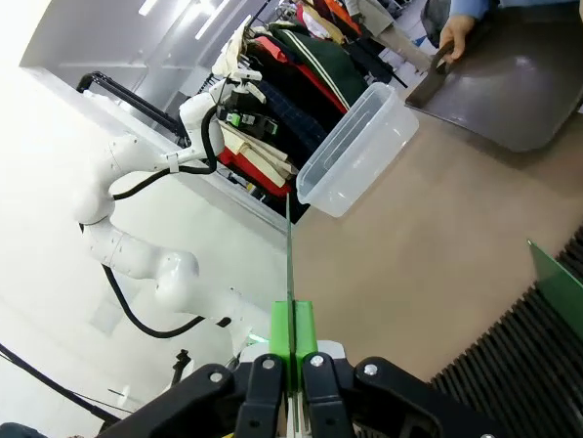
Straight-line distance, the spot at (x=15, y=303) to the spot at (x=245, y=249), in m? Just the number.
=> 2.13
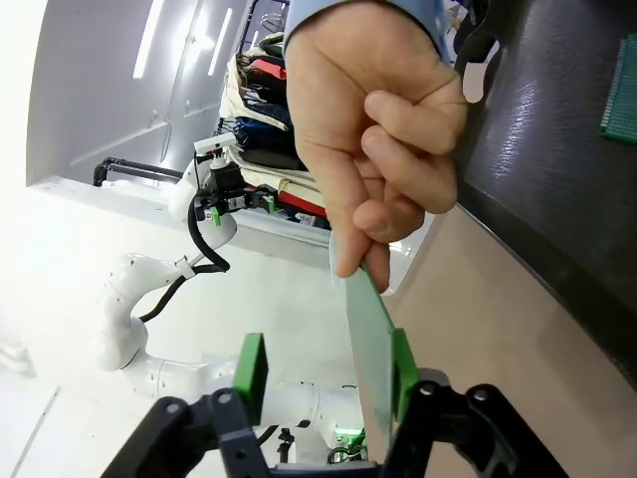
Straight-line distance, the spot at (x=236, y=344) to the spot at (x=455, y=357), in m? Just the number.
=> 1.85
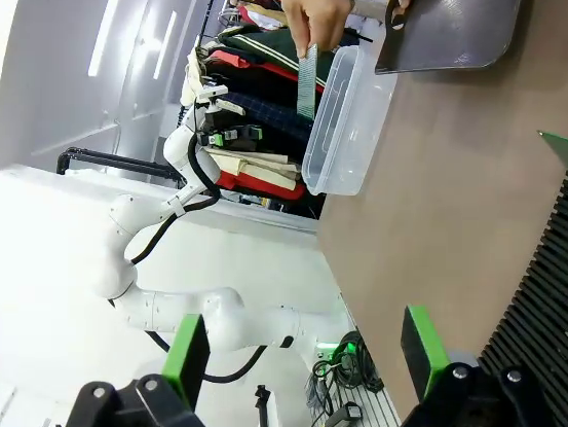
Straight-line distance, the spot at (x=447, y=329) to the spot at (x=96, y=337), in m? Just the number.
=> 2.39
